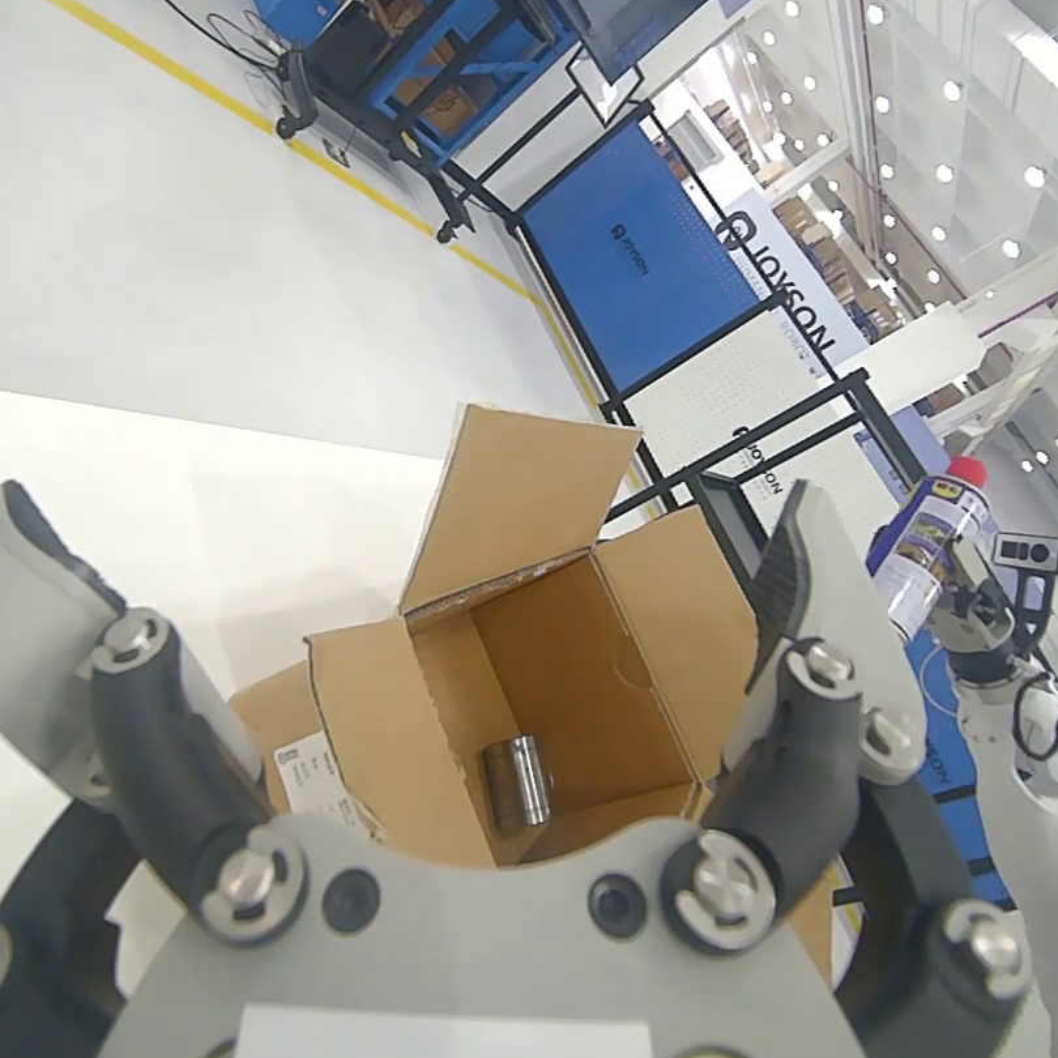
<question>So how far away from us is the box in this picture?</question>
<answer>586 mm</answer>
<question>Planning a pinch grasp: is the cylinder narrower than the 27 mm finger gap? Yes or no?</question>
<answer>no</answer>
<question>For this image, determine the depth of the cylinder.</question>
<answer>543 mm</answer>
